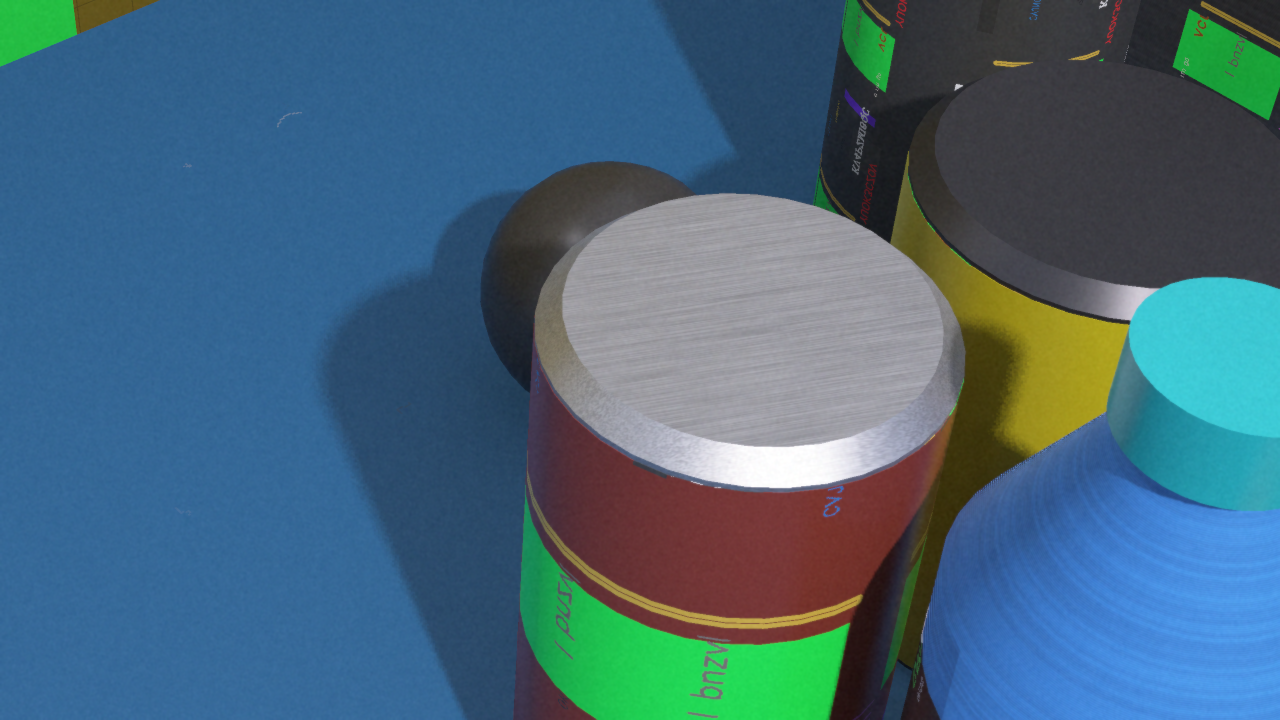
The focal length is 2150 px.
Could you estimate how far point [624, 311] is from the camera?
Roughly 32.3 centimetres
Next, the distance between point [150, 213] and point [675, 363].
Roughly 24.4 centimetres
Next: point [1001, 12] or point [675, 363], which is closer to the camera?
Point [675, 363]
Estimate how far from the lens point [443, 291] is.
Roughly 50.9 centimetres
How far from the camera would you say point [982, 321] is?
Roughly 36.8 centimetres
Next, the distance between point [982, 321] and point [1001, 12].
Roughly 9.5 centimetres
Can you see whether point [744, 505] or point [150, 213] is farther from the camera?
Point [150, 213]
